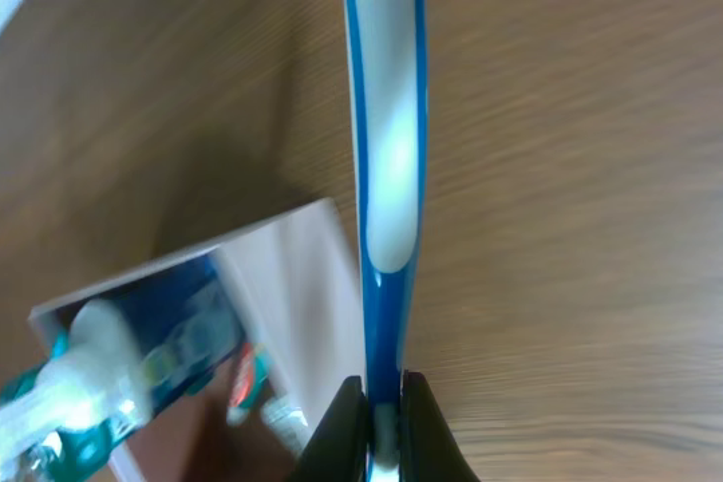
**Question:** What planar move lines the claw up with the toothbrush, no forward motion in inches?
**Answer:** 0.1 inches right and 2.8 inches up

**Question:** Guess how far the toothbrush is from the lens. Report lengths in inches.
**Answer:** 2.2 inches

